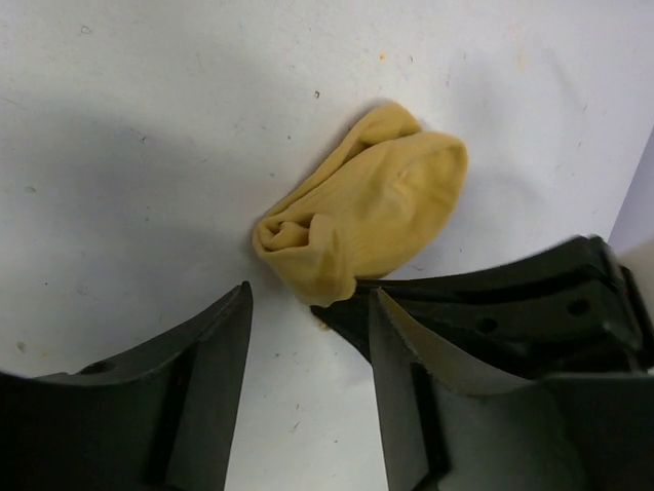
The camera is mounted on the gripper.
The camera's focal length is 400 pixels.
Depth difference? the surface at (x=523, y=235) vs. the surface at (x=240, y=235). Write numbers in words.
Twenty centimetres.
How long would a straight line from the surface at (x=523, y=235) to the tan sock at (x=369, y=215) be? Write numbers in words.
Twenty-four centimetres.
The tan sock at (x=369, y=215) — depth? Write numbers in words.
Nineteen centimetres.
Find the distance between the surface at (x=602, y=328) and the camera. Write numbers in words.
Thirteen centimetres.
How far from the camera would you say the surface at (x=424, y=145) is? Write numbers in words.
Nineteen centimetres.
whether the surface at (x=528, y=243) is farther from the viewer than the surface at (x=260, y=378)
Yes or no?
Yes.
